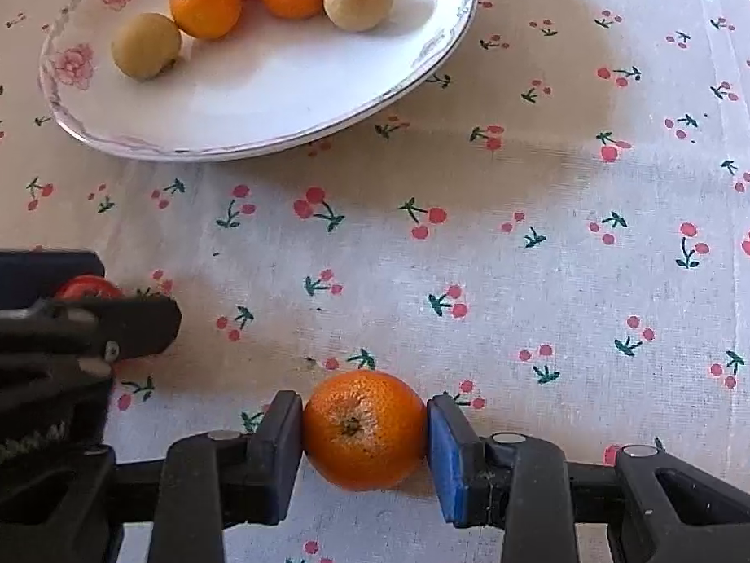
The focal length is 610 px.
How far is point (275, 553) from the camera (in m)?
0.16
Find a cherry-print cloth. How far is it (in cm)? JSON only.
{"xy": [646, 217], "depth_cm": 19.7}
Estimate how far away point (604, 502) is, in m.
0.09
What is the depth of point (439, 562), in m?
0.16
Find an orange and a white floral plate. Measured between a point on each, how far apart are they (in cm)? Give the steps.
Orange: at (361, 423), depth ≈ 13.7 cm
White floral plate: at (275, 85), depth ≈ 23.8 cm
Offset in the image plane ≈ 11.5 cm
Depth offset = 23.8 - 13.7 = 10.1 cm
Total distance = √(offset in the image plane² + depth offset²) = √(11.5² + 10.1²) = 15.3 cm
